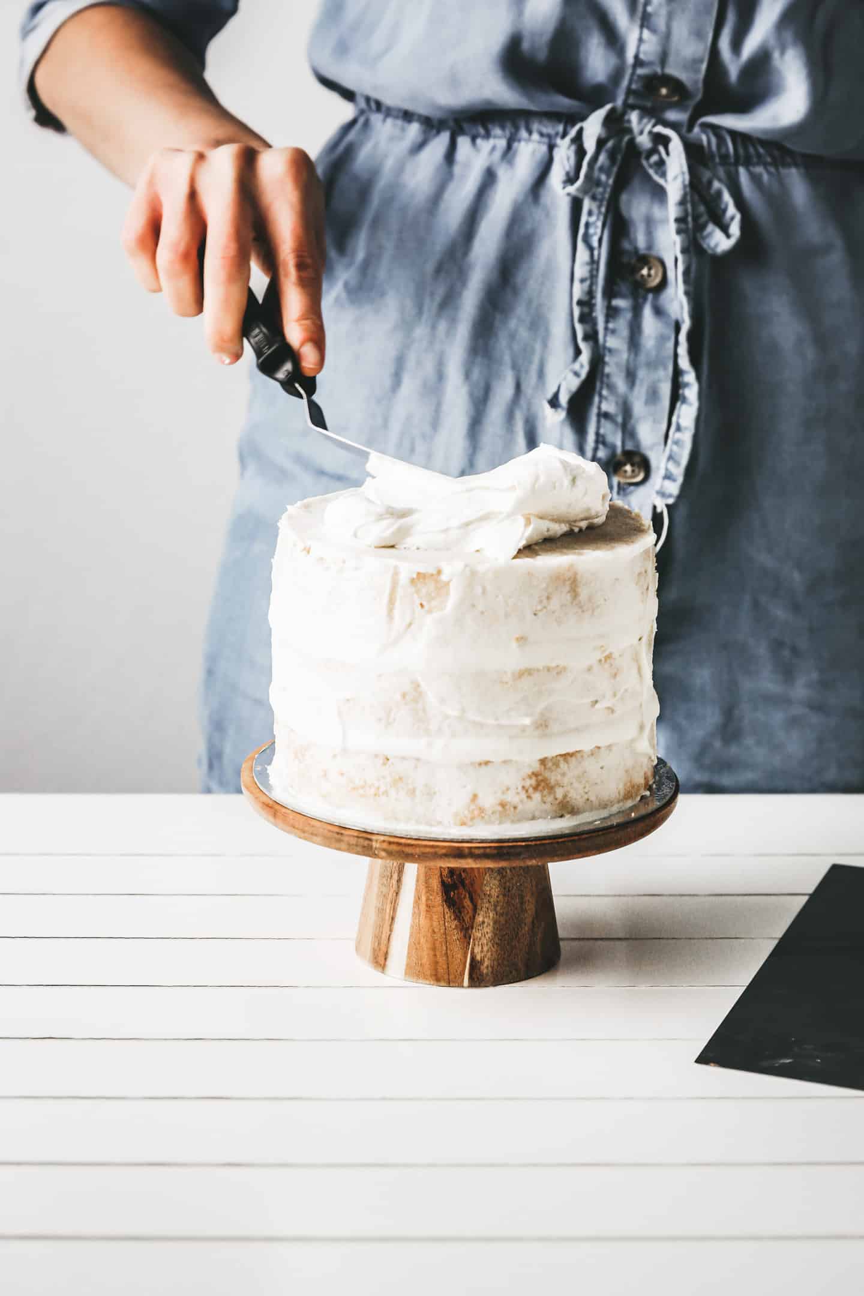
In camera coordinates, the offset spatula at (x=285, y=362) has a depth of 95 centimeters.
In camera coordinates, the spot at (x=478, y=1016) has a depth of 87 centimeters.
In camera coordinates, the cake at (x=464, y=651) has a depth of 83 centimeters.
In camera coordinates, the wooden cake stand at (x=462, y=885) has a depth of 89 centimeters.
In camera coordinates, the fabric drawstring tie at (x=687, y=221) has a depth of 104 centimeters.
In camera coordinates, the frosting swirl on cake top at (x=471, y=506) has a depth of 85 centimeters.
